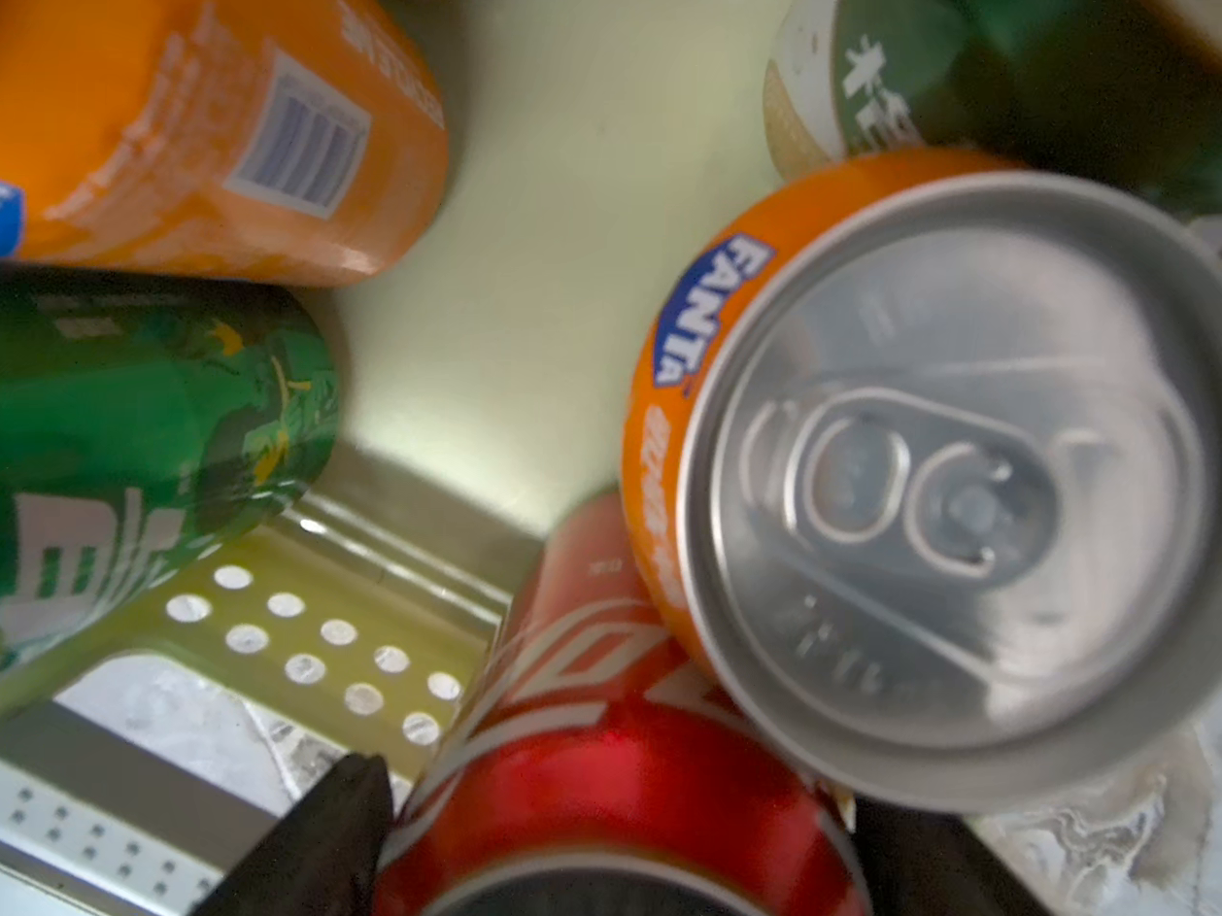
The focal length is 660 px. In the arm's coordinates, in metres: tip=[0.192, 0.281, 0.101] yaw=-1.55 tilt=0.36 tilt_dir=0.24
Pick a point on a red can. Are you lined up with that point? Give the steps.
Red can: pixel (589, 743)
Where the gripper would land: (625, 786)
Offset right in the image: about -0.003 m
Offset up in the image: about 0.016 m
Image right, in the arm's axes = (cos(yaw), sin(yaw)) = (cos(-1.55), sin(-1.55)) = (0.021, -1.000)
Image up, in the arm's axes = (-sin(yaw), cos(yaw)) = (1.000, 0.021)
Move = offset right * image right + offset up * image up = -0.003 * (0.021, -1.000) + 0.016 * (1.000, 0.021) = (0.016, 0.003) m
Target = tip + move = (0.192, 0.281) + (0.016, 0.003) = (0.208, 0.284) m
Length of the move = sqrt(0.016^2 + 0.003^2) = 0.016 m
Lined up (within 0.02 m)? 0.016 < 0.02, so yes
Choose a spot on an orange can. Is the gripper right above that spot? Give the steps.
Orange can: pixel (972, 481)
Where the gripper would land: (625, 786)
Offset right in the image: about 0.035 m
Offset up in the image: about 0.048 m
Image right, in the arm's axes = (cos(yaw), sin(yaw)) = (cos(-1.55), sin(-1.55)) = (0.021, -1.000)
Image up, in the arm's axes = (-sin(yaw), cos(yaw)) = (1.000, 0.021)
Move = offset right * image right + offset up * image up = 0.035 * (0.021, -1.000) + 0.048 * (1.000, 0.021) = (0.049, -0.034) m
Target = tip + move = (0.192, 0.281) + (0.049, -0.034) = (0.241, 0.247) m
Length of the move = sqrt(0.049^2 + (-0.034)^2) = 0.060 m
Lined up (within 0.02 m)? 0.060 >= 0.02, so no
